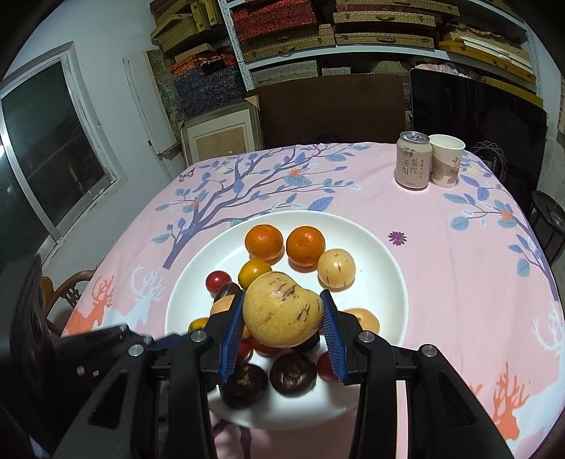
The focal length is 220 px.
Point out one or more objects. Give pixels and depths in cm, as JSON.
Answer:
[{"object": "yellow fruit", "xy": [283, 311], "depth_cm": 9.8}, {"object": "plate", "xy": [385, 279], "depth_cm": 20.5}]

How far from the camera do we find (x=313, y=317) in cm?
10.3

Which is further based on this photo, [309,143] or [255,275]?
[309,143]

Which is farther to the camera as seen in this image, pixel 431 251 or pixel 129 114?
pixel 129 114

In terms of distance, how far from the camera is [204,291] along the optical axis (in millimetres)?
260

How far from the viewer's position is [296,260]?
246 mm

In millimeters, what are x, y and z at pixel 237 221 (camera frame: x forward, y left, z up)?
(365, 80, 32)

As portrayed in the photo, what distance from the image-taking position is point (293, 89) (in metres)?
1.004

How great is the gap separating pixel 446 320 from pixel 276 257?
8.69 inches

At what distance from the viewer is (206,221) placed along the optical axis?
38.7 cm

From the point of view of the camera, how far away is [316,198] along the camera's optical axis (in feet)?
1.192

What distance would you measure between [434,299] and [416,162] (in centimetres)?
22.1

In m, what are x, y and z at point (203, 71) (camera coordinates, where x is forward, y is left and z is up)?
(1.112, 0.576, 1.199)

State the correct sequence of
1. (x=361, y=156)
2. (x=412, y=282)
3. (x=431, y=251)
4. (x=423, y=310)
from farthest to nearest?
(x=361, y=156), (x=431, y=251), (x=412, y=282), (x=423, y=310)

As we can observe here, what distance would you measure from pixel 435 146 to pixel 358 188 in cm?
16.3

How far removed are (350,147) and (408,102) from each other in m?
0.797

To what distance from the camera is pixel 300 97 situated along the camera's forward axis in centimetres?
102.7

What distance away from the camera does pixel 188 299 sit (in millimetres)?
243
